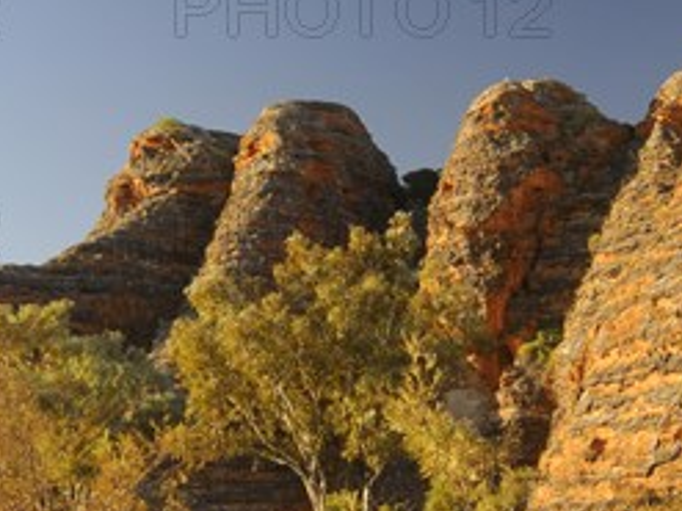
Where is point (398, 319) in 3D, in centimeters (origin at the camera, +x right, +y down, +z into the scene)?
(132, 143, 2271)

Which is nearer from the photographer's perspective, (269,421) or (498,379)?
(269,421)

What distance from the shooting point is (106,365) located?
29607 millimetres

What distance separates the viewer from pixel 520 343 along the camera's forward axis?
32442mm

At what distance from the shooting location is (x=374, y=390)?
21629 millimetres

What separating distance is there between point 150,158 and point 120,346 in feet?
44.2

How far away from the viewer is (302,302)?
23.4 metres

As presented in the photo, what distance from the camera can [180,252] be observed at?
4129 cm

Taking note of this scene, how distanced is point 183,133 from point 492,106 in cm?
1650

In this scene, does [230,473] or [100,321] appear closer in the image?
[230,473]

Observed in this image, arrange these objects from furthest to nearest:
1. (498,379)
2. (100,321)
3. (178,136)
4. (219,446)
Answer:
(178,136), (100,321), (498,379), (219,446)

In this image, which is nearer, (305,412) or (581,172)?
(305,412)

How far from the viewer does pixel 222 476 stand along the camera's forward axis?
30583 mm

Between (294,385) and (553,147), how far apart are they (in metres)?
15.9

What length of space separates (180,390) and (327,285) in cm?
1175

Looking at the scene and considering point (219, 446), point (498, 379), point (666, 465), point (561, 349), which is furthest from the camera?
point (498, 379)

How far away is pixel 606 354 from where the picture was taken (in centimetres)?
2260

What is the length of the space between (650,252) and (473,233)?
10.7 meters

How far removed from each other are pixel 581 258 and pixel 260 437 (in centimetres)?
1452

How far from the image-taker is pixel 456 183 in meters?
34.6

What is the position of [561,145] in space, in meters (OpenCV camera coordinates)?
(7.58, -3.78, 34.41)

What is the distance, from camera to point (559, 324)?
3201 centimetres

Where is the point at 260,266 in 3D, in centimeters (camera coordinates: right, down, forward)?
(-276, 42, 3628)
